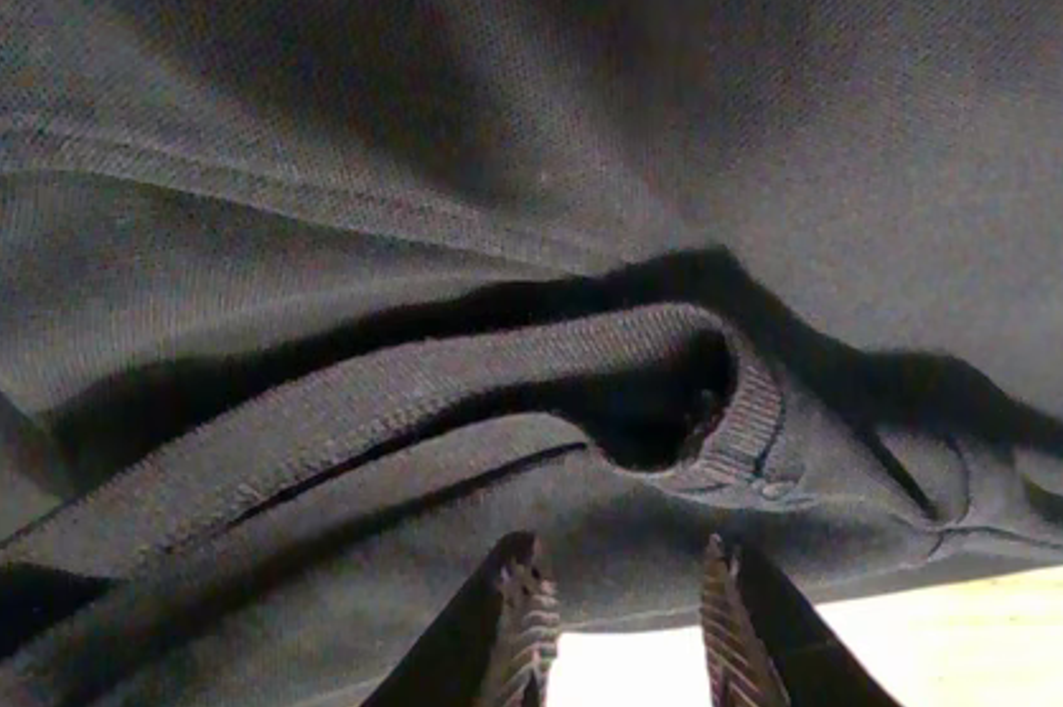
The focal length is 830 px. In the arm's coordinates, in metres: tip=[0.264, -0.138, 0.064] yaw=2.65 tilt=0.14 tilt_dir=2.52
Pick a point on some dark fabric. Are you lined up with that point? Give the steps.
Dark fabric: at (314, 105)
Where the gripper would land: (583, 352)
Error right in the image ≈ -0.035 m
Error up in the image ≈ 0.045 m
Image right, in the arm's axes = (cos(yaw), sin(yaw)) = (cos(2.65), sin(2.65)) = (-0.882, 0.472)
Image up, in the arm's axes = (-sin(yaw), cos(yaw)) = (-0.472, -0.882)
Move = error right × image right + error up × image up = -0.035 × (-0.882, 0.472) + 0.045 × (-0.472, -0.882) = (0.010, -0.056) m
Goal = tip + move = (0.264, -0.138) + (0.010, -0.056) = (0.274, -0.194) m
Distance to move = √(0.010² + (-0.056)²) = 0.057 m
Lined up (within 0.02 m)? 0.057 ≥ 0.02, so no
